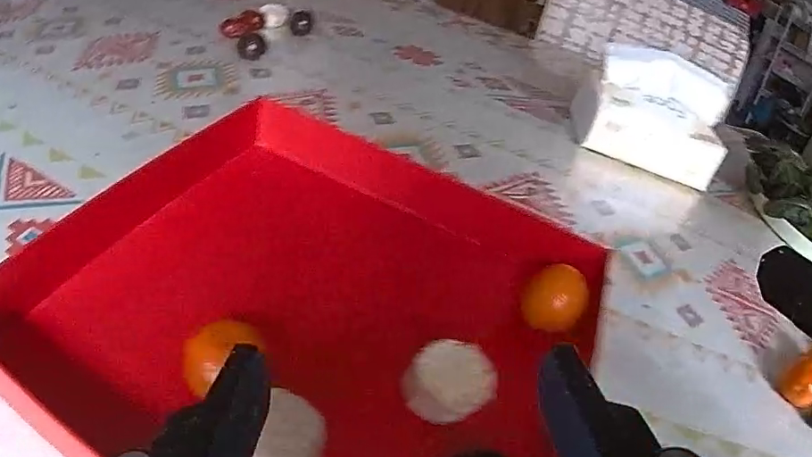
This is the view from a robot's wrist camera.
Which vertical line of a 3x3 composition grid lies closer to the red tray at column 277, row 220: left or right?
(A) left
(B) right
(A)

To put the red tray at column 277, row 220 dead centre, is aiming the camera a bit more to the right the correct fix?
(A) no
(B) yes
(A)

